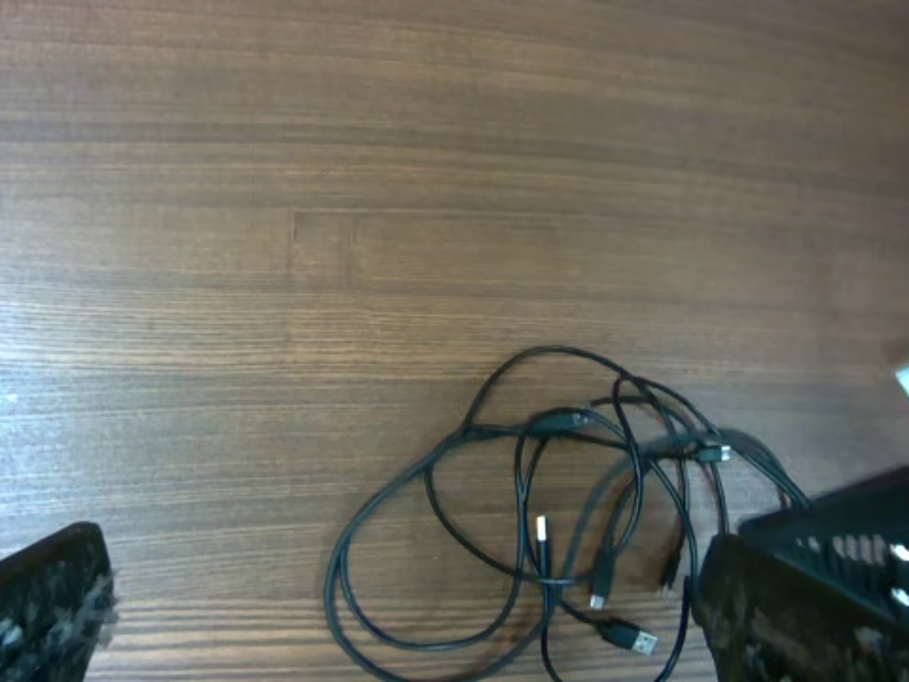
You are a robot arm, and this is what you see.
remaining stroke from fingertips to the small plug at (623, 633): 168 mm
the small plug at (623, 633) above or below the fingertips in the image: below
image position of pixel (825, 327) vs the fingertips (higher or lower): higher
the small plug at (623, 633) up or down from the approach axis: down
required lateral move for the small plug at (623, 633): right
